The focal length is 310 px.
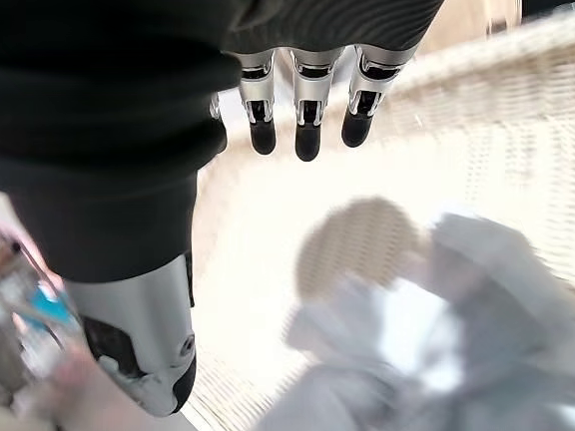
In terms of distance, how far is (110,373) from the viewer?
75 mm

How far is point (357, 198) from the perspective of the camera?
31.4cm

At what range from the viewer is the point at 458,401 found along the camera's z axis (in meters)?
0.199

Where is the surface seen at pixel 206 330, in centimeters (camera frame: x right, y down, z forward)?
(-9.2, 13.1, 34.6)

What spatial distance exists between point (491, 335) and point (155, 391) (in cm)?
21.3

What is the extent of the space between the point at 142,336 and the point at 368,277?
223mm

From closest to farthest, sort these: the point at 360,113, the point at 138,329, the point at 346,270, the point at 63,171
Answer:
the point at 63,171 < the point at 138,329 < the point at 360,113 < the point at 346,270

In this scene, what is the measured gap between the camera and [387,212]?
28.7 centimetres

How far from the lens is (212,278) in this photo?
1.250 ft

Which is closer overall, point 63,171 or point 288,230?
point 63,171

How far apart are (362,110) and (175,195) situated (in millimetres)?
128

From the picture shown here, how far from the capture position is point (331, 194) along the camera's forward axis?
33.6 centimetres

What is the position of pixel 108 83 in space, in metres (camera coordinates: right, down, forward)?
(-0.025, -0.019, 0.044)

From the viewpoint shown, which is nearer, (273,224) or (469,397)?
(469,397)

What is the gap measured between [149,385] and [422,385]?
7.61 inches

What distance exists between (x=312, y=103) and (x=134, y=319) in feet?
0.451

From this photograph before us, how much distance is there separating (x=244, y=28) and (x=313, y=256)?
262 millimetres

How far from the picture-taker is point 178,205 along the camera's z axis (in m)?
0.064

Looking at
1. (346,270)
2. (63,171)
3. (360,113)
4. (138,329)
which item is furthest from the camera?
(346,270)

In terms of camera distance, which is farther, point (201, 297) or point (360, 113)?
point (201, 297)

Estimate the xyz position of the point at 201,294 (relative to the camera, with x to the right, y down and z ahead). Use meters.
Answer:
(-0.107, 0.098, 0.379)

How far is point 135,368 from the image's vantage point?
0.074 metres

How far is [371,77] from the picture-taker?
0.142 meters
